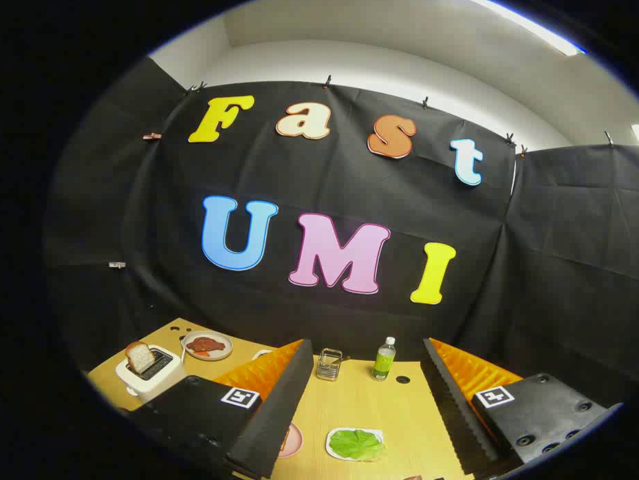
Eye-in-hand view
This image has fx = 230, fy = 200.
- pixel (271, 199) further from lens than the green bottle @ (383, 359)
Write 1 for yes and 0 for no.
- 1
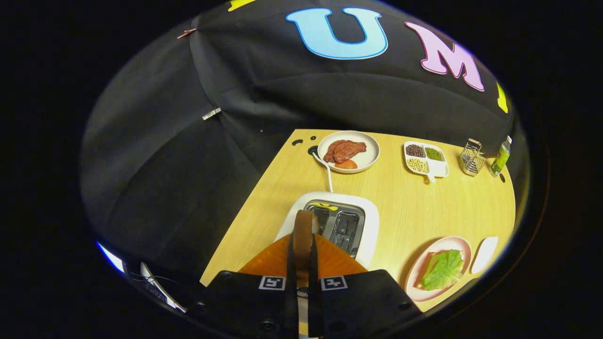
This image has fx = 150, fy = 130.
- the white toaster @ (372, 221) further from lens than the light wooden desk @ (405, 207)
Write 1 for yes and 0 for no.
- 0
